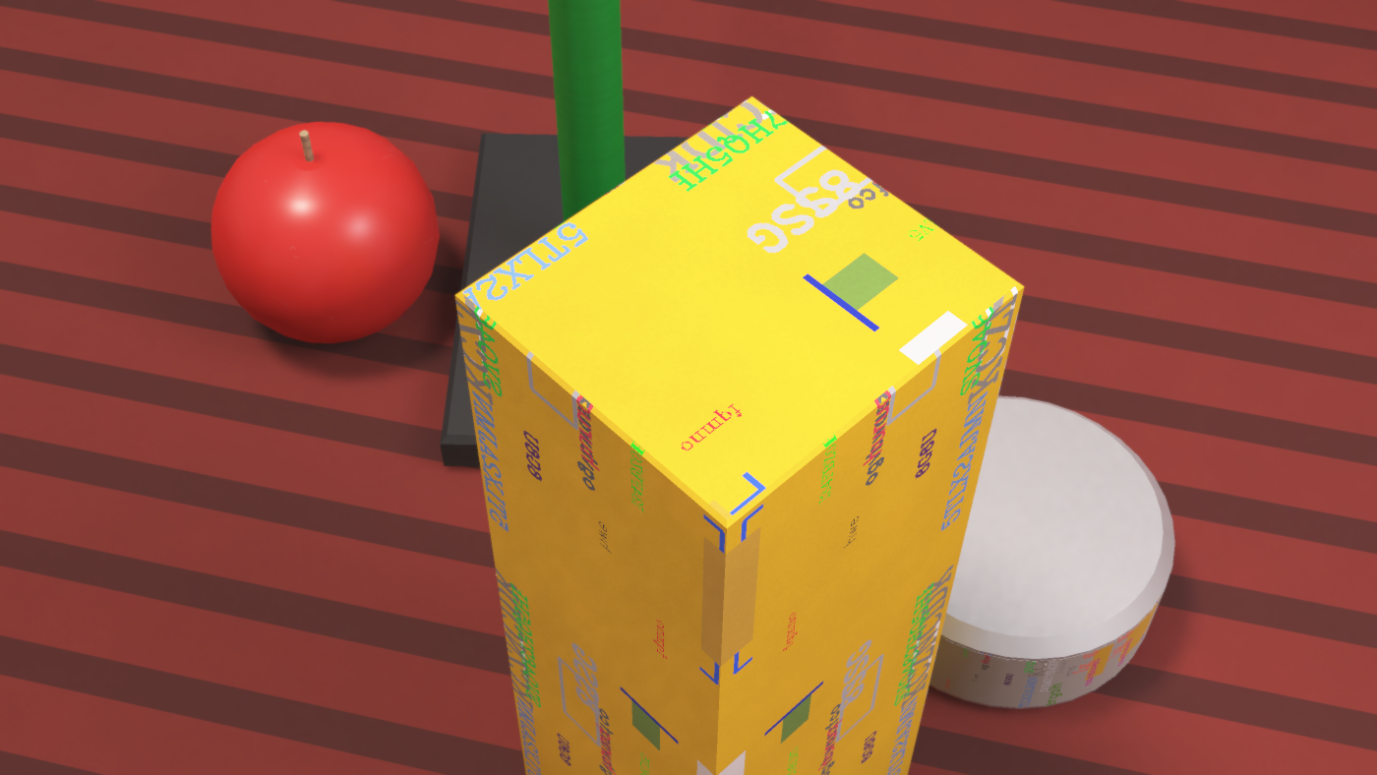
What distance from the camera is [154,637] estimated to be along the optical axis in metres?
0.483

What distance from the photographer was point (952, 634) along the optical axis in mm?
449

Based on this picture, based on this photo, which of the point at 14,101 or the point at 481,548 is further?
the point at 14,101

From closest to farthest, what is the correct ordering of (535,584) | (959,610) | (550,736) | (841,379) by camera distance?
(841,379) < (535,584) < (550,736) < (959,610)

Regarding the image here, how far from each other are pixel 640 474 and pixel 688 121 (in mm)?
343

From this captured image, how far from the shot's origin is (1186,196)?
0.591 metres

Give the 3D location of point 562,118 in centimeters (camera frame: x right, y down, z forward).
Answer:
(-3.5, -7.5, 48.6)

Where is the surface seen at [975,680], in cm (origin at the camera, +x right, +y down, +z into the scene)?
(7.5, 7.7, 45.9)

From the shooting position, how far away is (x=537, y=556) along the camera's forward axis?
0.347 metres

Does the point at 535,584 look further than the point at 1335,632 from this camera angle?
No

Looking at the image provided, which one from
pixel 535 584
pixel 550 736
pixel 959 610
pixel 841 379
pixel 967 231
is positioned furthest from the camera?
pixel 967 231

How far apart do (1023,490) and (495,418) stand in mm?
199

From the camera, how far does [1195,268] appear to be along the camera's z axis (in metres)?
0.571

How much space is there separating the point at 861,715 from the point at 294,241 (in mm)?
221

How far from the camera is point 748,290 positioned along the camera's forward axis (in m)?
0.302

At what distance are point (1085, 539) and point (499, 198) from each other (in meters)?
0.221

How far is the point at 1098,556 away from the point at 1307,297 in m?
0.156

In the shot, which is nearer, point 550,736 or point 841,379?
point 841,379

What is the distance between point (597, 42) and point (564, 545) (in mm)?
177

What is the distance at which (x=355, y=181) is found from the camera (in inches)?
20.00

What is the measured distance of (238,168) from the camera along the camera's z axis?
51.7 centimetres

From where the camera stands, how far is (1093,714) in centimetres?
47.1

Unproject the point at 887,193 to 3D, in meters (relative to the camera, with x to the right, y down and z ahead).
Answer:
(0.036, -0.035, 0.317)
